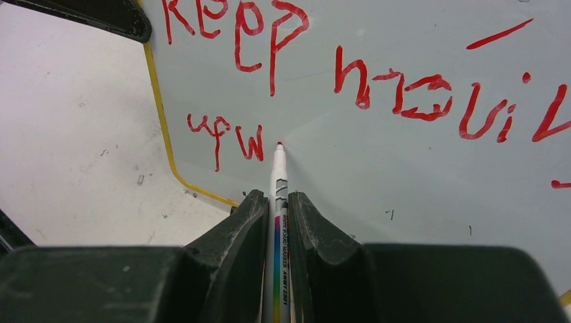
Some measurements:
From where the picture was taken, point (383, 129) is about 16 cm away.
Depth-wise, of point (47, 33) and point (178, 233), the nearer is point (178, 233).
From the camera's viewpoint, the farther of point (386, 141) and point (240, 103) is point (240, 103).
The distance from the camera to point (552, 188) comes out to 14 cm.
Measured from the camera, point (392, 40) is 13 cm away.
